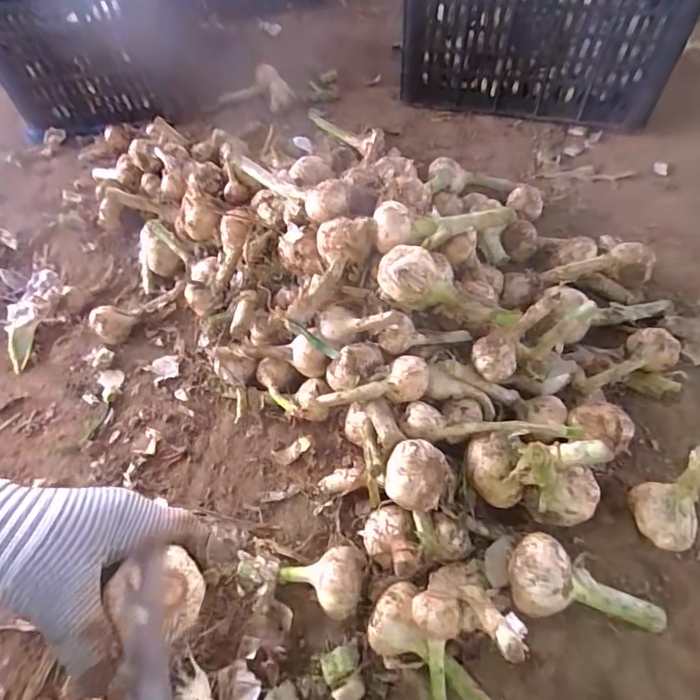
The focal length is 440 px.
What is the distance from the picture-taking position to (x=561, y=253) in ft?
1.802

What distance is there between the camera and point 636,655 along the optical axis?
346 mm

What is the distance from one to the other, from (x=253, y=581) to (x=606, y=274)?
1.686 feet

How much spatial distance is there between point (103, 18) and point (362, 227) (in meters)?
0.667

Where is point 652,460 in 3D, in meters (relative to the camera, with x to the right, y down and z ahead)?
(0.289, 0.105, 0.428)

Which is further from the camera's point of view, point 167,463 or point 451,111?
point 451,111

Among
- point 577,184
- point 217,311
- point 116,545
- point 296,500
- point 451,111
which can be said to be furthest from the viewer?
point 451,111

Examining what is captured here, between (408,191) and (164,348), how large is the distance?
340 millimetres

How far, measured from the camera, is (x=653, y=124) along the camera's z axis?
37.92 inches

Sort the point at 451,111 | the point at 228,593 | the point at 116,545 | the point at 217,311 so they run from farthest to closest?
the point at 451,111 → the point at 217,311 → the point at 228,593 → the point at 116,545

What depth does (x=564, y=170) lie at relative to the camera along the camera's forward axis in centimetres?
71.0

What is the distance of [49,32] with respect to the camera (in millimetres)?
719

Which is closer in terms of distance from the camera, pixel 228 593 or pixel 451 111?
pixel 228 593

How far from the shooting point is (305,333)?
42.6 cm

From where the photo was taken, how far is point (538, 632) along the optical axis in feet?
1.194

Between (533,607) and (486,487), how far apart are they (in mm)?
90

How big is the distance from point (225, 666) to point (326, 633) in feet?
0.272

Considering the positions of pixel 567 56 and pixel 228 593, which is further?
pixel 567 56

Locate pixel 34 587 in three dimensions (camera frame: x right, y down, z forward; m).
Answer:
(-0.161, 0.121, 0.224)

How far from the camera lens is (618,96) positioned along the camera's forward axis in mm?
704

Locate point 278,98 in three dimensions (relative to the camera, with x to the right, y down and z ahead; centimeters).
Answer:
(-13.5, -47.0, 82.5)

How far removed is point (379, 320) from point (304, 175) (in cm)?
20.5

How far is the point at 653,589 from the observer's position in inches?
14.55
